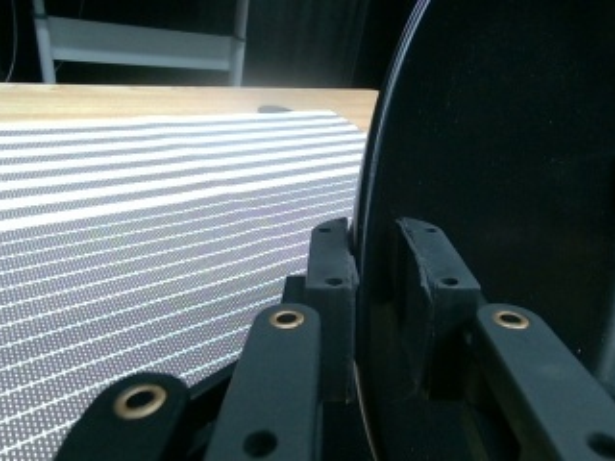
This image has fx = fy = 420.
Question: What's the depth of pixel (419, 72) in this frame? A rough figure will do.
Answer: roughly 0.12 m

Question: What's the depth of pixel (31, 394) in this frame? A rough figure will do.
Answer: roughly 0.18 m

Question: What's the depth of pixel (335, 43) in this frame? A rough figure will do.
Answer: roughly 2.41 m

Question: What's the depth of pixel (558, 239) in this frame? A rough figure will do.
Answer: roughly 0.18 m

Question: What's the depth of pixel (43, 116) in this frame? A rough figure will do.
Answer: roughly 0.38 m

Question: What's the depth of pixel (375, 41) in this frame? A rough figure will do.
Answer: roughly 1.42 m

